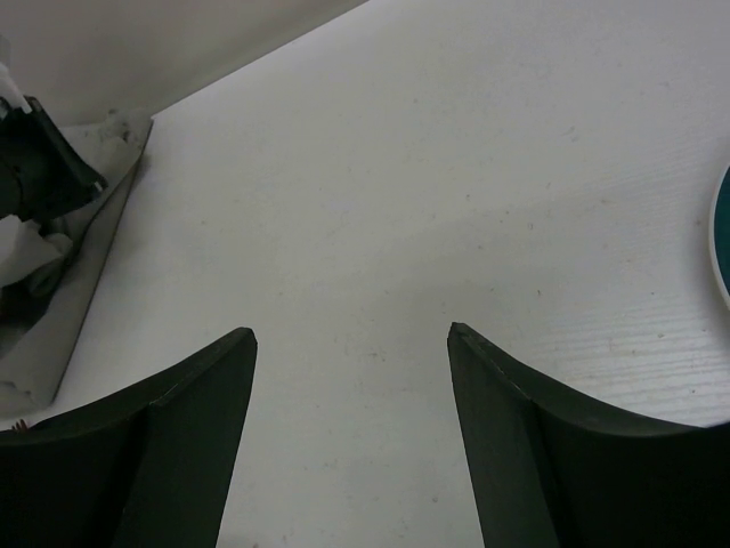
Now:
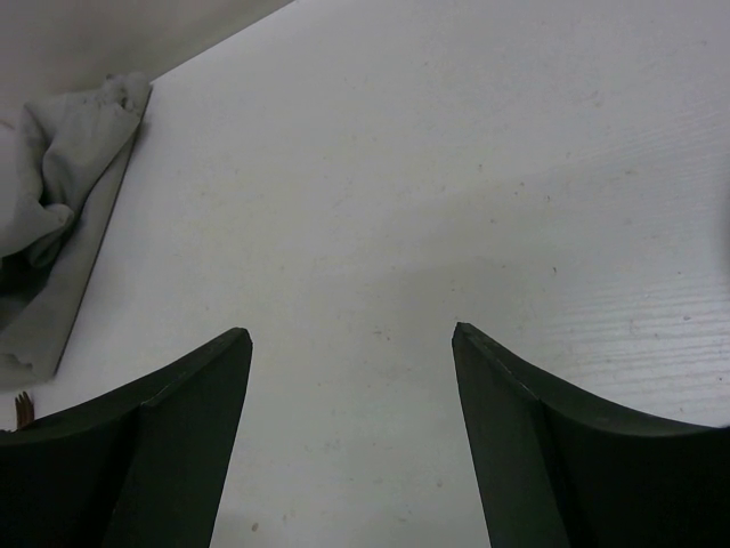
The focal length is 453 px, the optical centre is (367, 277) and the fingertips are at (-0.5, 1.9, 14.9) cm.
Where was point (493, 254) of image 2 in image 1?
[481, 278]
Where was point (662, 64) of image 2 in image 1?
[630, 103]
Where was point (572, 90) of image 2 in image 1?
[550, 126]
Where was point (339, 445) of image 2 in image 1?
[337, 465]
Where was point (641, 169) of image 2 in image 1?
[615, 198]
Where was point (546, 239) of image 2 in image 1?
[531, 263]
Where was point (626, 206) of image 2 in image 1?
[603, 232]
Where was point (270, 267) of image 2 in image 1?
[269, 293]
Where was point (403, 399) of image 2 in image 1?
[398, 417]
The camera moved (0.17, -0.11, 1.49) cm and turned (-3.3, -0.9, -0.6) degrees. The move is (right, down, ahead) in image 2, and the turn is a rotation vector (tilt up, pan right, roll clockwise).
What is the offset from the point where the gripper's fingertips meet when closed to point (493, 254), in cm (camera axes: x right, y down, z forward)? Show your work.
Same point in image 1: (481, 278)
Lens distortion: small
With the camera's turn undone = (481, 278) rotated by (3.3, 0.9, 0.6) degrees = (489, 253)
Disparity in x = 489 - 493 = -4 px, too small to triangulate
Depth by eye ≈ 26.3 cm
Right of the camera = (x - centre x) · depth / focal length = (493 - 367) · 26.3 / 453 = 7.3 cm
Down from the camera = (y - centre y) · depth / focal length = (254 - 277) · 26.3 / 453 = -1.3 cm
Offset = (right, down, depth) - fingertips = (7.3, -1.3, 26.3) - (-0.5, 1.9, 14.9) = (7.8, -3.2, 11.4) cm
If I closed now, would that point be between the fingertips? no
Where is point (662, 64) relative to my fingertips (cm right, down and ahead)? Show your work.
Same point in image 1: (630, 103)
Lens distortion: small
With the camera's turn undone = (630, 103) rotated by (3.3, 0.9, 0.6) degrees = (648, 73)
Disparity in x = 648 - 662 = -14 px
Pixels from centre = 648 - 367 = 281 px
Depth = (focal length · move right - pixels from centre · move ahead) / disparity = (453 · 0.17 - 281 · 1.49) / (-14) = (77.01 - 418.69) / (-14) = -341.68 / (-14) = 24.4 cm
Right of the camera ≈ 16.1 cm
Down from the camera ≈ -11.6 cm
Offset = (right, down, depth) - fingertips = (16.1, -11.6, 24.4) - (-0.5, 1.9, 14.9) = (16.6, -13.5, 9.5) cm
If I closed now, would that point be between the fingertips? no
